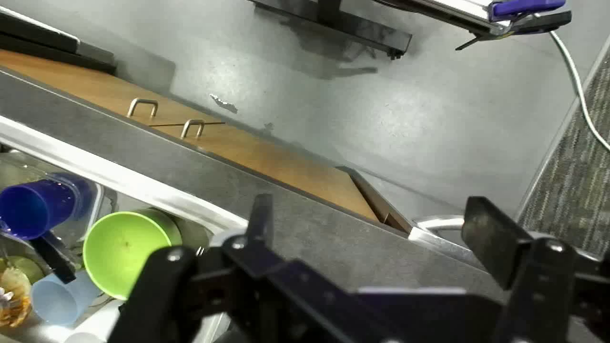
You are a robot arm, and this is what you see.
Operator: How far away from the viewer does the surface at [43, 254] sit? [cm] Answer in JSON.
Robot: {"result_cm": 54.6}
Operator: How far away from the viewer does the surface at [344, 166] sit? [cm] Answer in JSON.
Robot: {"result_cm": 138.3}
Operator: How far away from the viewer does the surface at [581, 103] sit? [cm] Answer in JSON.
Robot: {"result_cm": 132.0}
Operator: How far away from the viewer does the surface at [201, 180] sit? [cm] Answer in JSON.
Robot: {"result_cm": 47.5}
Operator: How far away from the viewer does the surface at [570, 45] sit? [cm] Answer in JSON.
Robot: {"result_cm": 129.5}
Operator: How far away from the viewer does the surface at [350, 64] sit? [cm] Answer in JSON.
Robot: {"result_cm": 132.5}
